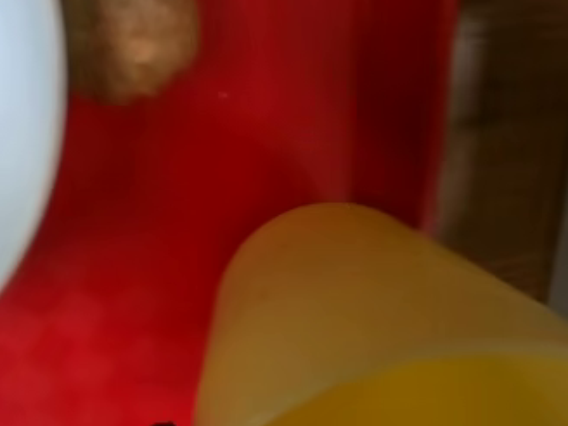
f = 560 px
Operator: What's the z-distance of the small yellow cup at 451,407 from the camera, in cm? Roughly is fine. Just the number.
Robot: 14
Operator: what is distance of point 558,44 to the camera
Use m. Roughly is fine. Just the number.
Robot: 0.17
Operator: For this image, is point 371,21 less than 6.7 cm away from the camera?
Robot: No.
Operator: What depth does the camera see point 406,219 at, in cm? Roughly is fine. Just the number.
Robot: 16
